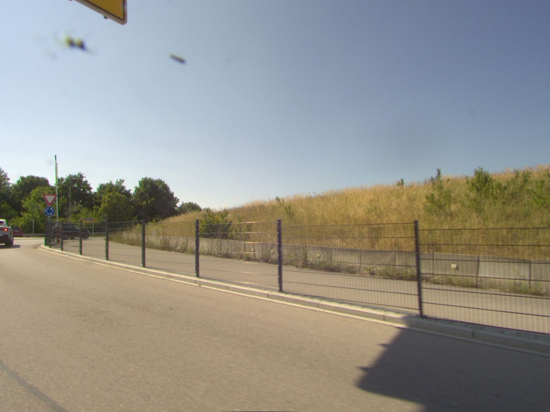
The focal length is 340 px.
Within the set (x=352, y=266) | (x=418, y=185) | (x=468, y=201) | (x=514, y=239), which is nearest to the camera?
(x=352, y=266)

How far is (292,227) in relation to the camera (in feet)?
60.6

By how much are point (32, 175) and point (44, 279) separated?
8480cm

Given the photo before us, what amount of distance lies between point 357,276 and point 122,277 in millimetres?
6387

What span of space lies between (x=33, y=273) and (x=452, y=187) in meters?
18.8

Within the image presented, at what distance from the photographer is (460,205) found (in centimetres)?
1509

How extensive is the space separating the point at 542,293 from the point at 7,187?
3536 inches

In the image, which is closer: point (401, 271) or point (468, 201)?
point (401, 271)

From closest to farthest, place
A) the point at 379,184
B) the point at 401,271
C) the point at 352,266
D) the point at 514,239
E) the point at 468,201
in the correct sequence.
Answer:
the point at 401,271, the point at 352,266, the point at 514,239, the point at 468,201, the point at 379,184

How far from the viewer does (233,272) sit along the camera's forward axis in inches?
377

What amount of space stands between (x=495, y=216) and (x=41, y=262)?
1703cm

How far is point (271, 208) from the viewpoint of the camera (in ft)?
80.7

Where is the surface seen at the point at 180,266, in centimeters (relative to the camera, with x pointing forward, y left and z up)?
(1063, 301, -186)

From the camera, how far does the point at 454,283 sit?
8.60 m

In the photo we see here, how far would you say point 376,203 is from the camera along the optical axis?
1771 centimetres

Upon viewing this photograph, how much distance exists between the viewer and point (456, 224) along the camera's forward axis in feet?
41.5

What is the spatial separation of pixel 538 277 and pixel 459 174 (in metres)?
16.9

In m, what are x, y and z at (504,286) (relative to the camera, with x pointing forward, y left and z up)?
(8.09, -5.33, -1.80)

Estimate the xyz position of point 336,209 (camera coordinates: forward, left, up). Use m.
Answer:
(20.43, -3.64, -0.19)

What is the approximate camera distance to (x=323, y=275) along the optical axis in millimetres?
9853

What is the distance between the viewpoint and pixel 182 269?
10.0m

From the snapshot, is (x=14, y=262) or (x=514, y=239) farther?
(x=514, y=239)
